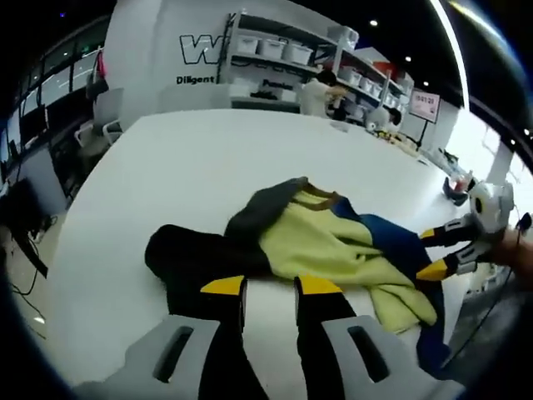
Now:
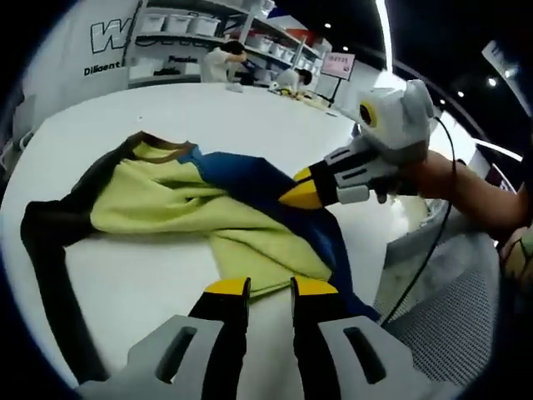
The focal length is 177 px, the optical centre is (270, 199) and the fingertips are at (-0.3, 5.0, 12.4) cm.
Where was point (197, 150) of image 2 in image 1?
[350, 205]
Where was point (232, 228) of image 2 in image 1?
[388, 283]
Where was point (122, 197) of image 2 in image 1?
[304, 246]
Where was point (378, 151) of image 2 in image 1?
[480, 231]
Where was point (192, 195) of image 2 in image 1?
[361, 252]
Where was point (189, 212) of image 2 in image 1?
[360, 268]
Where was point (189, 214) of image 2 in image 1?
[361, 270]
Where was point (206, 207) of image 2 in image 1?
[371, 264]
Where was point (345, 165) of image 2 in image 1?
[456, 233]
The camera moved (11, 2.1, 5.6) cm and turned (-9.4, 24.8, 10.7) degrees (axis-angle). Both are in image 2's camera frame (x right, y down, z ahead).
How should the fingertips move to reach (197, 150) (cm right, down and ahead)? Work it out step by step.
Same point in image 1: (350, 205)
Lens distortion: too large to triangulate
Depth by eye ~ 25.6 cm
Right of the camera ~ -11.5 cm
Down from the camera ~ -7.8 cm
Offset = (right, down, depth) - fingertips = (-11.5, -7.8, 25.6) - (-0.3, 5.0, 12.4) = (-11.2, -12.8, 13.2) cm
Between the fingers? no
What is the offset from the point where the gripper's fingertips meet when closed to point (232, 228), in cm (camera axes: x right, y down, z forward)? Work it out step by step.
Same point in image 1: (388, 283)
Lens distortion: too large to triangulate
Depth by eye ~ 17.1 cm
Right of the camera = (x - centre x) * depth / focal length = (232 - 270) * 17.1 / 177 = -3.7 cm
Down from the camera = (y - centre y) * depth / focal length = (228 - 199) * 17.1 / 177 = 2.8 cm
Offset = (right, down, depth) - fingertips = (-3.7, 2.8, 17.1) - (-0.3, 5.0, 12.4) = (-3.4, -2.2, 4.7) cm
Between the fingers? no
